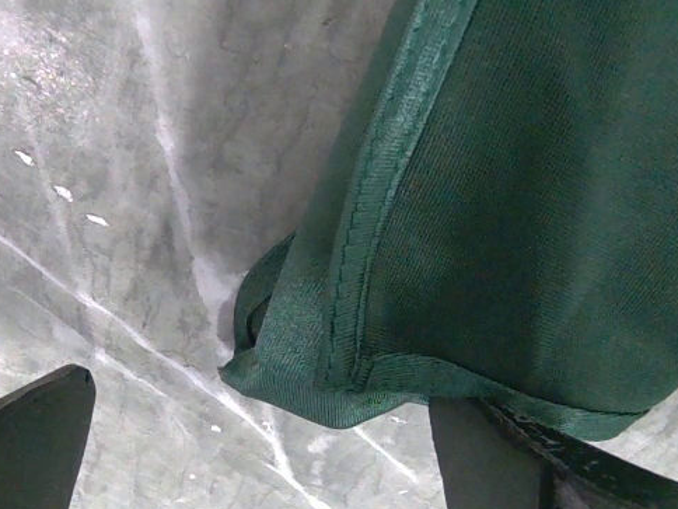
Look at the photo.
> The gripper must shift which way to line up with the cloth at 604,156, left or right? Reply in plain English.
Compared with the jaws, the cloth at 604,156 is off to the right.
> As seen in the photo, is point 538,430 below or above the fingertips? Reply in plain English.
In the photo, point 538,430 is below the fingertips.
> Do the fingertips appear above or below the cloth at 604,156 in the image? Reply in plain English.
In the image, the fingertips are below the cloth at 604,156.
